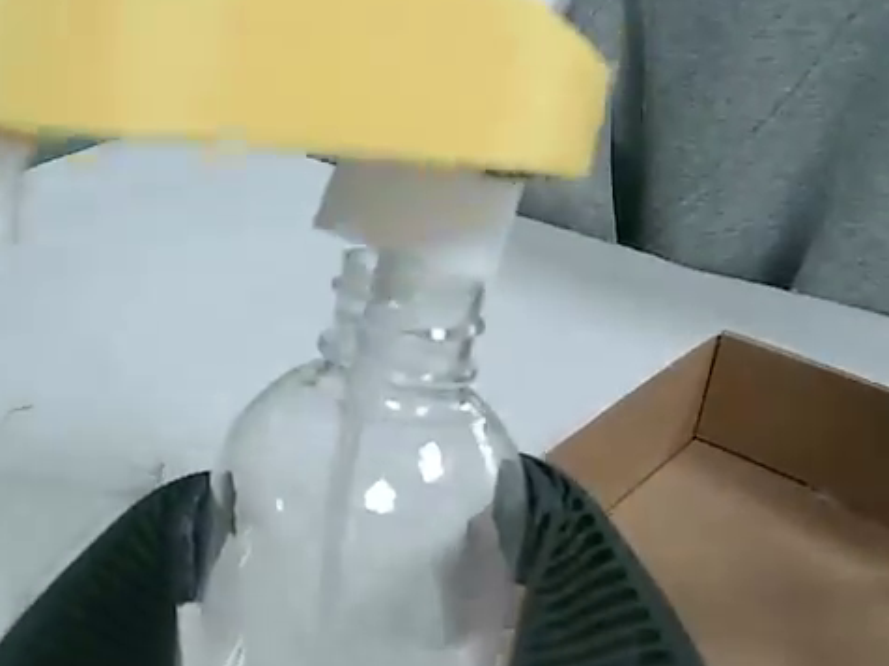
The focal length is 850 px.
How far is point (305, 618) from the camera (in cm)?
11.2
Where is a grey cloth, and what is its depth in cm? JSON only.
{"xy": [783, 150], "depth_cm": 46.9}
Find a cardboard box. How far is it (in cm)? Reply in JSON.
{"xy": [783, 489], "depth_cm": 33.8}
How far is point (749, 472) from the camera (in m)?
0.347
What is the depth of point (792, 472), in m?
0.333
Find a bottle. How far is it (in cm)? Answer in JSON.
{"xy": [359, 597], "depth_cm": 11.0}
